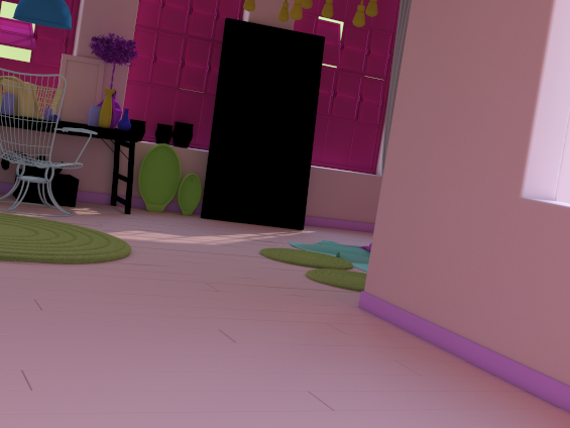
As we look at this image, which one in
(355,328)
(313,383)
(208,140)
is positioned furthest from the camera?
(208,140)

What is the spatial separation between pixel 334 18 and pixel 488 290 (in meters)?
6.59

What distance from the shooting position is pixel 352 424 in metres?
3.45

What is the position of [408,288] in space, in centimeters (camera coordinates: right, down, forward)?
(75, 45, 540)

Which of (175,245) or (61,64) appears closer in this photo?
(175,245)

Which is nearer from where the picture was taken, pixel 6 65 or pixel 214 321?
pixel 214 321

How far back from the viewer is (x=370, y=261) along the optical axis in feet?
19.2

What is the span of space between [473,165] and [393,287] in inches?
40.6

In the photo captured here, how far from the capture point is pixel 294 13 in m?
6.94

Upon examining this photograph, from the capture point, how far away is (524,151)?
14.9ft

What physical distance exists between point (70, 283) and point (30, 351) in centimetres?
152

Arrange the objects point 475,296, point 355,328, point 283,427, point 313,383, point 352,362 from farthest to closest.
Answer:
point 355,328
point 475,296
point 352,362
point 313,383
point 283,427

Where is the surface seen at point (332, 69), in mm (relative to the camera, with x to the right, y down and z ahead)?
(572, -1746, 10742)

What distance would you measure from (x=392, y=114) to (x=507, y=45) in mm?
1179

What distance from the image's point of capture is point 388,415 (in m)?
3.62

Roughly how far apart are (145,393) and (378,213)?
2664 millimetres

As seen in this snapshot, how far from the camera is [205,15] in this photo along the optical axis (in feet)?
32.9

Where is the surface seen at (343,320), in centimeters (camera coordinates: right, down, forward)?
(35, 64, 539)

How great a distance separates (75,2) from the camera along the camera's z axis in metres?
9.45

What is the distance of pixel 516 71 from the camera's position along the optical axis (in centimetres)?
466

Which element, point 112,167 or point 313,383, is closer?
point 313,383

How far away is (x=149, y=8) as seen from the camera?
9.78 m

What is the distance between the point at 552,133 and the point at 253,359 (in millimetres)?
1916
